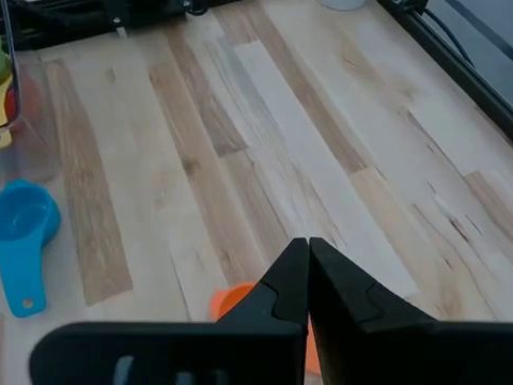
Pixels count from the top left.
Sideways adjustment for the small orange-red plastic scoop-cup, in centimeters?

Left 5.6 cm.

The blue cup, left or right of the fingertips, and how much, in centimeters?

Left 28.8 cm.

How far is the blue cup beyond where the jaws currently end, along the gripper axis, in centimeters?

23.5 cm.

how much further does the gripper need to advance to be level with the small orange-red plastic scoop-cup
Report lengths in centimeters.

16.2 cm.

